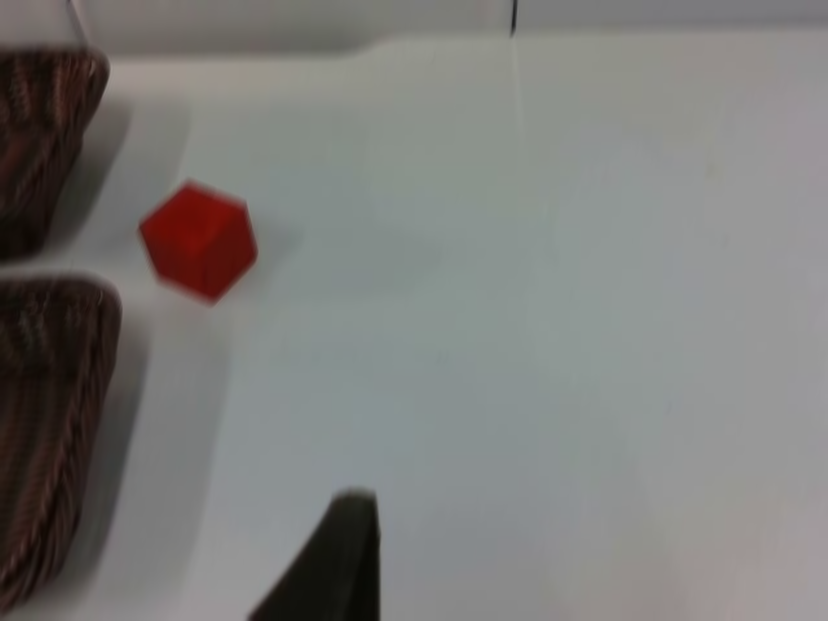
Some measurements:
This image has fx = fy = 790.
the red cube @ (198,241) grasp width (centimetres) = 7.7
